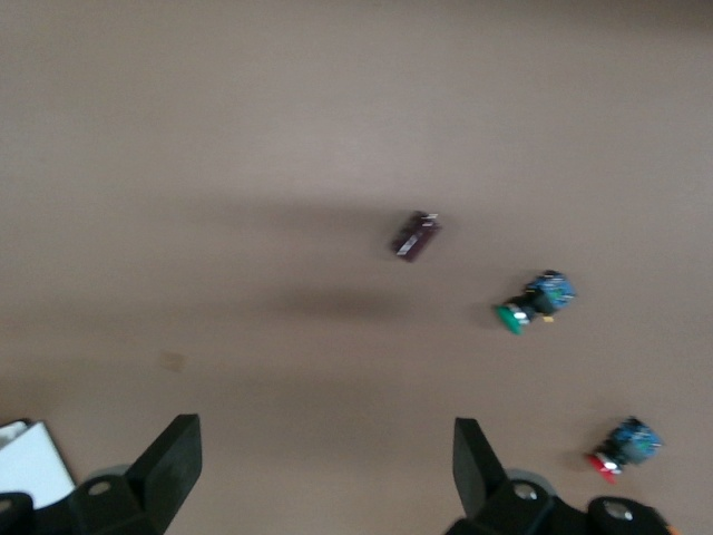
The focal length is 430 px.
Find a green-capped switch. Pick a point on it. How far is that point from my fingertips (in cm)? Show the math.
Where the fingertips would meet: pixel (330, 426), depth ≈ 16.4 cm
Green-capped switch: pixel (529, 307), depth ≈ 46.7 cm
Forward = object depth − fingertip depth = 46.7 − 16.4 = 30.3 cm
Right of the fingertips ≈ 19.6 cm
Down from the fingertips ≈ -1.9 cm
Total distance = √(forward² + right² + down²) = √(30.3² + 19.6² + (-1.9)²) = 36.1 cm
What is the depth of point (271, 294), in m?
0.488
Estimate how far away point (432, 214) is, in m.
0.468
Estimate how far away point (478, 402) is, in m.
0.515
